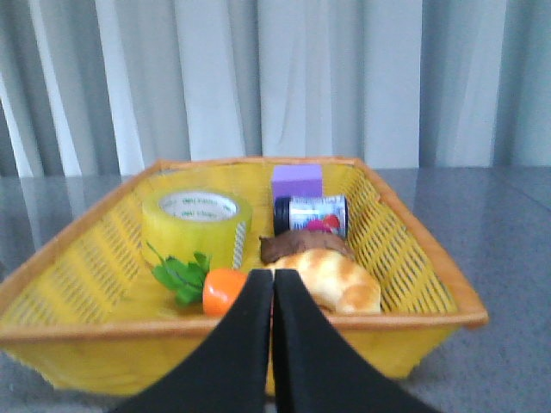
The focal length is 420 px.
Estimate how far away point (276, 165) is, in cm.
57.2
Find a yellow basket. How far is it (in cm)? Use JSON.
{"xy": [121, 342], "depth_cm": 21.3}
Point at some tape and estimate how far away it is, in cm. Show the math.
Location: (184, 221)
Opposite edges: (142, 225), (247, 231)
Apparent size = √((247 - 142)² + (231 - 225)²) = 105 px
Actual size ≈ 9.9 cm
Distance = focal length × actual size / apparent size = 420 × 9.9 / 105 = 39.6 cm
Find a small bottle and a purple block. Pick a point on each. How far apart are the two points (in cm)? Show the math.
Small bottle: pixel (324, 214), depth ≈ 44.3 cm
Purple block: pixel (291, 180), depth ≈ 48.3 cm
Gap in the image plane ≈ 5.0 cm
Depth gap = 48.3 - 44.3 = 4.0 cm
Straight-line distance = √(gap in the image plane² + depth gap²) = √(5.0² + 4.0²) = 6.4 cm
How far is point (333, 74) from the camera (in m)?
0.672
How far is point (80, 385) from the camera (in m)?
0.241
